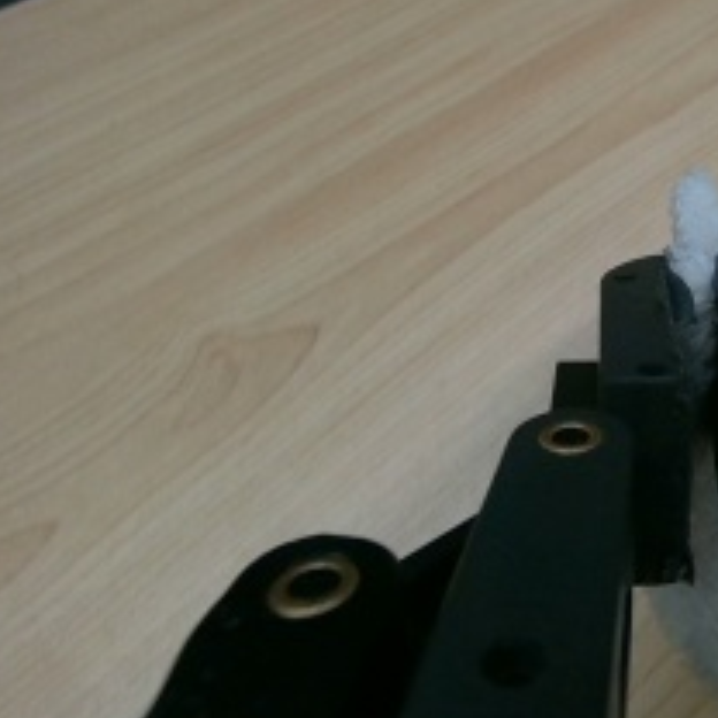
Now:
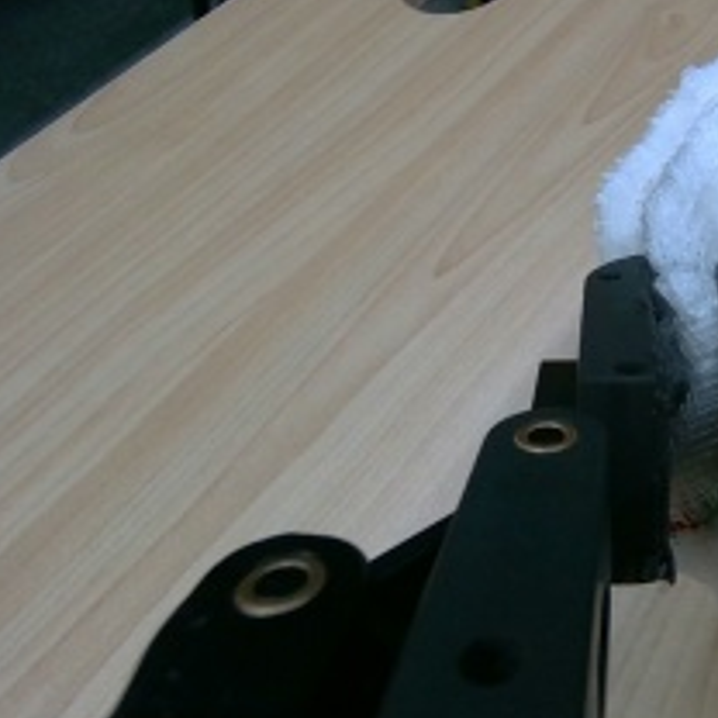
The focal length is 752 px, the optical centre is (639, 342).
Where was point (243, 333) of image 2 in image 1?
[598, 27]
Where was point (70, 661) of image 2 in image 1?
[454, 230]
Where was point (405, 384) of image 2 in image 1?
out of view
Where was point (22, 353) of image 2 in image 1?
[395, 4]
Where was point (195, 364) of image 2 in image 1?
[554, 41]
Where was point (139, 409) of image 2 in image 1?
[505, 64]
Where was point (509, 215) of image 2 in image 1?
out of view
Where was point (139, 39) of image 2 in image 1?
out of view
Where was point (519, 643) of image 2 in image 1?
on the gripper
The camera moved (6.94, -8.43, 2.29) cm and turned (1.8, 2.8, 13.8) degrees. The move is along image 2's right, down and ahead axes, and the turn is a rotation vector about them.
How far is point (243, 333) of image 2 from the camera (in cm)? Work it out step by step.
In image 1: (598, 27)
Lens distortion: small
With the camera's turn undone = (598, 27) rotated by (-1.8, -2.8, -13.8) degrees = (491, 75)
Parallax in y = 75 − 333 = -258 px
Pixels from centre = 75 − 342 = -267 px
Depth = (focal length × move down − pixels from centre × move ahead) / parallax = (752 × (-8.43) − (-267) × 2.29) / (-258) = (-6339.36 − (-611.43)) / (-258) = -5727.93 / (-258) = 22.2 cm
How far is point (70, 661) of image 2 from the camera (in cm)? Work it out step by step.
In image 1: (454, 230)
Lens distortion: small
With the camera's turn undone = (454, 230) rotated by (-1.8, -2.8, -13.8) degrees = (397, 305)
Parallax in y = 305 − 661 = -356 px
Pixels from centre = 305 − 342 = -37 px
Depth = (focal length × move down − pixels from centre × move ahead) / parallax = (752 × (-8.43) − (-37) × 2.29) / (-356) = (-6339.36 − (-84.73)) / (-356) = -6254.63 / (-356) = 17.6 cm
